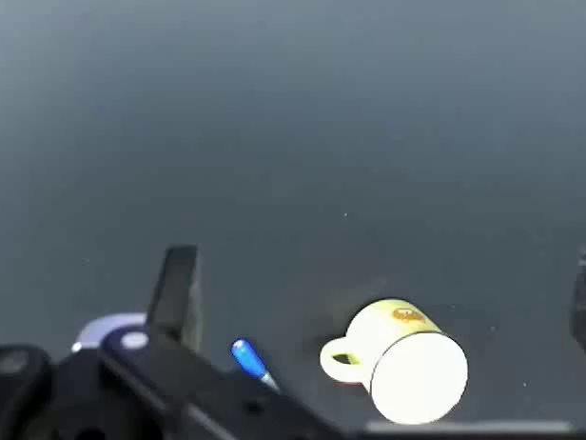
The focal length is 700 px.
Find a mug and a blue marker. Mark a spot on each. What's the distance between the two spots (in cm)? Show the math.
Mug: at (406, 364), depth ≈ 61.1 cm
Blue marker: at (242, 354), depth ≈ 66.2 cm
Offset across the image ≈ 14.5 cm
Depth offset = 66.2 - 61.1 = 5.1 cm
Straight-line distance = √(offset across the image² + depth offset²) = √(14.5² + 5.1²) = 15.4 cm
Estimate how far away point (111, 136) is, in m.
0.590
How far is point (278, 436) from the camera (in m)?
0.086
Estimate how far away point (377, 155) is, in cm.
64.8
